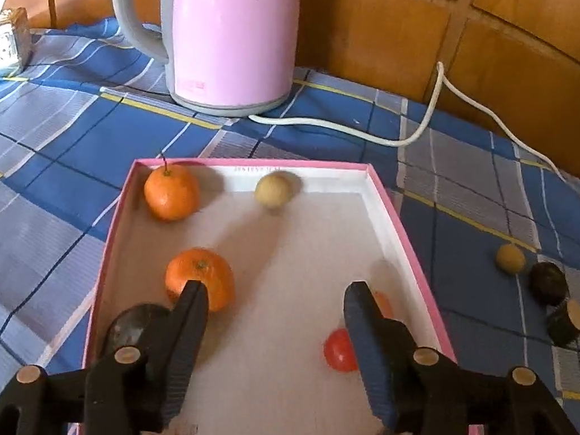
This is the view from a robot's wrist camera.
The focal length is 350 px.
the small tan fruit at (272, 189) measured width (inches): 1.1
